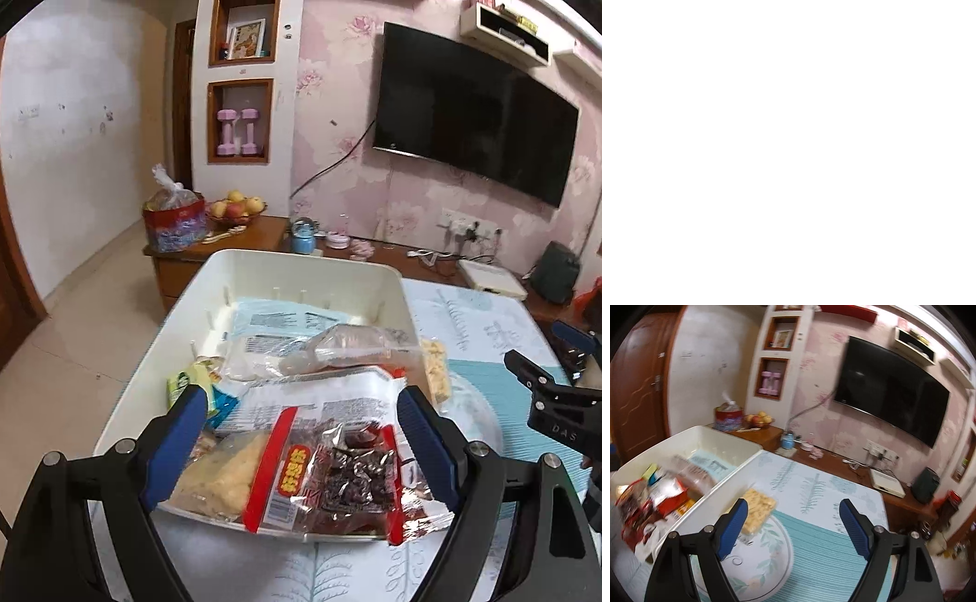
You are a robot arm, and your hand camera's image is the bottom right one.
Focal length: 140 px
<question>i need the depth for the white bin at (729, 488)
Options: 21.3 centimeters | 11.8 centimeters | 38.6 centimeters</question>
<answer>21.3 centimeters</answer>
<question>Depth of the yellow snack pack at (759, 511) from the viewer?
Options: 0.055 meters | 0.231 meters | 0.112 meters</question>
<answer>0.231 meters</answer>
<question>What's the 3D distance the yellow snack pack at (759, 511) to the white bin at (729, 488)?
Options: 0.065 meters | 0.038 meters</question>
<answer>0.065 meters</answer>
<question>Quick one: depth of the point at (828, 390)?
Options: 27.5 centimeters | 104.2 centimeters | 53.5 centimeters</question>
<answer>104.2 centimeters</answer>
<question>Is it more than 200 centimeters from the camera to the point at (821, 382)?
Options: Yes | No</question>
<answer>No</answer>
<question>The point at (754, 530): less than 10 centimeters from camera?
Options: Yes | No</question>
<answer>No</answer>
